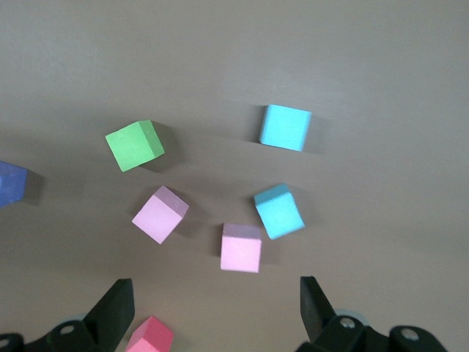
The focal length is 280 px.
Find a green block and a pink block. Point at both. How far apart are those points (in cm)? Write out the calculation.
Green block: pixel (135, 144), depth ~ 42.7 cm
Pink block: pixel (152, 336), depth ~ 52.9 cm
Difference across the image ~ 34.9 cm
Depth difference = 52.9 - 42.7 = 10.2 cm
Distance = sqrt(difference across the image**2 + depth difference**2) = sqrt(34.9**2 + 10.2**2) = 36.4 cm
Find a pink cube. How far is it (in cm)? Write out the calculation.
Location: (165, 209)
Edge pixels: (146, 232), (176, 195)
Span in the image = sqrt((176 - 146)**2 + (232 - 195)**2) = 48 px
Physical span ~ 7.8 cm
Distance = focal length * physical span / span in the image = 280 * 7.8 / 48 = 45.5 cm
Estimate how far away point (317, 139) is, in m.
0.478
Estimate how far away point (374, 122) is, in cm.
46.8
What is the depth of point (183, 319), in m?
0.562
